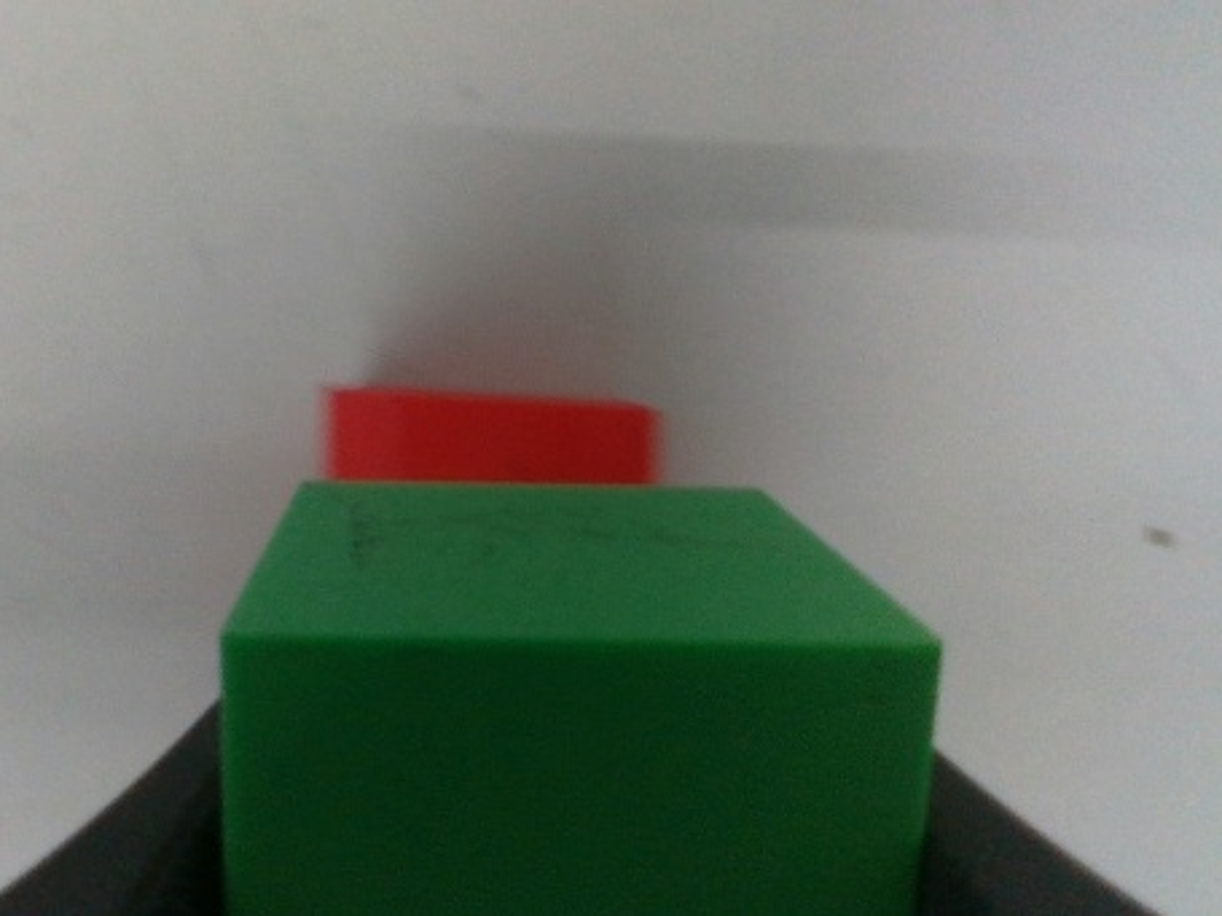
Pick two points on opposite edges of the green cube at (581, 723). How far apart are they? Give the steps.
Actual size ≈ 5.3 cm
Endpoints: (221, 723), (933, 723)
Size in pixels = 933 − 221 = 712 px
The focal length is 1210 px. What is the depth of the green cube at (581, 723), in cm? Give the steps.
Depth = focal length × actual size ÷ size in pixels = 1210 × 5.3 ÷ 712 = 9.0 cm
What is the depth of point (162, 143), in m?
0.222
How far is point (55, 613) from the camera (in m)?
0.233
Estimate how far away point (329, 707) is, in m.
0.088
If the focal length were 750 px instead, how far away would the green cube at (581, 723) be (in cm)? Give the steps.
Depth = focal length × actual size ÷ size in pixels = 750 × 5.3 ÷ 712 = 5.6 cm
